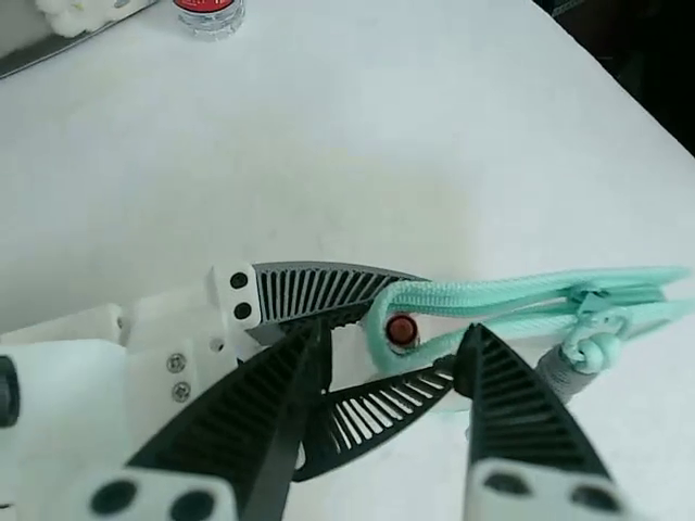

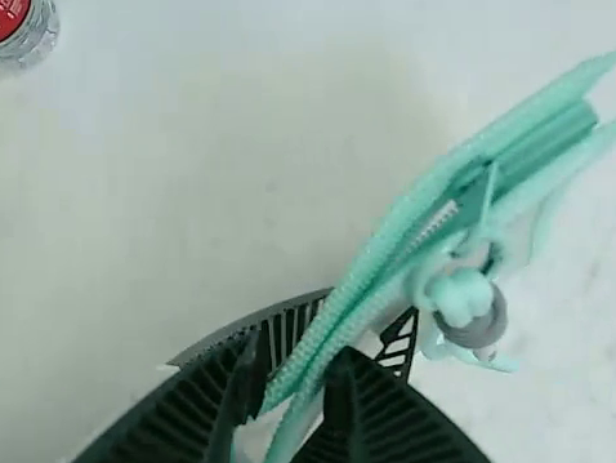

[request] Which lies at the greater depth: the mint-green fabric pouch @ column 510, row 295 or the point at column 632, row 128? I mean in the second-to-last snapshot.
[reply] The point at column 632, row 128.
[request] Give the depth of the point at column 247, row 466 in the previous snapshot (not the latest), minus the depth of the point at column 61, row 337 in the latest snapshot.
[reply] -286 millimetres.
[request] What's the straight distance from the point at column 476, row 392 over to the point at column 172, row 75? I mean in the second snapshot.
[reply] Roughly 272 millimetres.
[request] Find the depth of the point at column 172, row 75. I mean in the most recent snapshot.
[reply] Roughly 387 millimetres.
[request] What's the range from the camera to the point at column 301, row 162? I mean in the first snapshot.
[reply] Roughly 397 millimetres.
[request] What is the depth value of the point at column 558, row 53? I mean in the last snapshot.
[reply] Roughly 334 millimetres.
